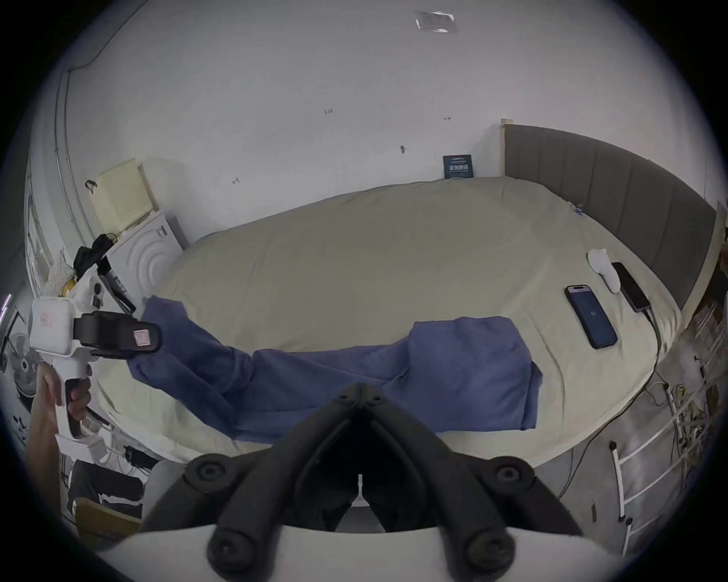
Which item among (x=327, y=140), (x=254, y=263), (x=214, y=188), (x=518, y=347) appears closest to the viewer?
(x=518, y=347)

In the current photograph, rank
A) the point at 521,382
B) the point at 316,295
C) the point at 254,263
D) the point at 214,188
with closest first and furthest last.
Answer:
the point at 521,382 → the point at 316,295 → the point at 254,263 → the point at 214,188

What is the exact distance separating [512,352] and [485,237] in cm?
37.3

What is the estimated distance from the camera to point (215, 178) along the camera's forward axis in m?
1.01

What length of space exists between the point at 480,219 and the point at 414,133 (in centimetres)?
71.9

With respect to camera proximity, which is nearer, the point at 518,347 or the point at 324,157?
the point at 518,347

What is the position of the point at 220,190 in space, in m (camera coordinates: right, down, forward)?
(-0.897, -0.632, 1.061)

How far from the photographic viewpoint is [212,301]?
1.708 ft

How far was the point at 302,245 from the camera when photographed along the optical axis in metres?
0.65

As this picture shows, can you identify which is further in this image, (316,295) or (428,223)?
(428,223)

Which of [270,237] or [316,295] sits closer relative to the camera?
[316,295]

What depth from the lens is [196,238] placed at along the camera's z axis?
125.7 cm

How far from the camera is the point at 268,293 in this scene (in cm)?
49.2

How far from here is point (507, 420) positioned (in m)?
0.17

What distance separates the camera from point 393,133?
0.92m

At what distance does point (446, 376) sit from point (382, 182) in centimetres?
112.0

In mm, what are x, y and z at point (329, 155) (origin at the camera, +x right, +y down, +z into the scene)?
(-185, -722, 993)

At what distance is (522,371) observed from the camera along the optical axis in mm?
191

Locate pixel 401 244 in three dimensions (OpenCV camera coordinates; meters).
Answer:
(0.096, -0.120, 0.537)

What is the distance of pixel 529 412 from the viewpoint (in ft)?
0.52

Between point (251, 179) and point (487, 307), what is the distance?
1311 millimetres

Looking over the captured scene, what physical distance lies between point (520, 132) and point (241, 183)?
5.057 feet

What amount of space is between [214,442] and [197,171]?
147.9 centimetres
